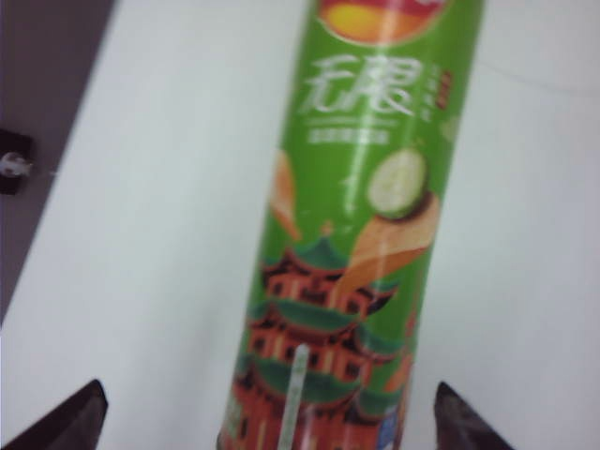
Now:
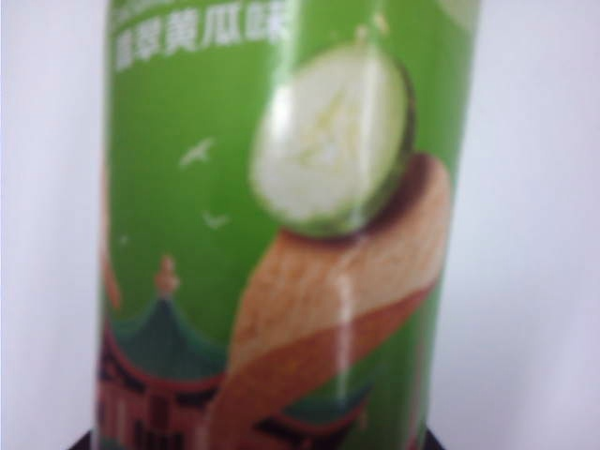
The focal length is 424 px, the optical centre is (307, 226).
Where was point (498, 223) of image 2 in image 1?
[451, 218]
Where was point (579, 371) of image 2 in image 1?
[495, 311]
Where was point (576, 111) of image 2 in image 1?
[500, 157]
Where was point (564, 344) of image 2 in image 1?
[486, 294]
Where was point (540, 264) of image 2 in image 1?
[474, 244]
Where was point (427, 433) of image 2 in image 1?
on the gripper
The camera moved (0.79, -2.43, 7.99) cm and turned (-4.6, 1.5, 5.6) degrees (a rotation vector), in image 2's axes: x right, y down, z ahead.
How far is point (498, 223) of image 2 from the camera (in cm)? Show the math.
In image 1: (451, 218)
Lens distortion: small
Without the rotation = (451, 218) rotated by (4.6, -1.5, -5.6) degrees = (436, 171)
Disparity in x = 436 − 498 = -62 px
Pixels from centre = 436 − 307 = 129 px
Depth = (focal length × move right − pixels from centre × move ahead) / disparity = (424 × 0.79 − 129 × 7.99) / (-62) = (334.96 − 1030.71) / (-62) = -695.75 / (-62) = 11.2 cm
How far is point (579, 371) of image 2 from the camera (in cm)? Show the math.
In image 1: (495, 311)
Lens distortion: small
Without the rotation = (495, 311) rotated by (4.6, -1.5, -5.6) degrees = (485, 258)
Disparity in y = 258 − 371 = -113 px
Pixels from centre = 258 − 226 = 32 px
Depth = (focal length × move down − pixels from centre × move ahead) / disparity = (424 × (-2.43) − 32 × 7.99) / (-113) = (-1030.32 − 255.68) / (-113) = -1286 / (-113) = 11.4 cm
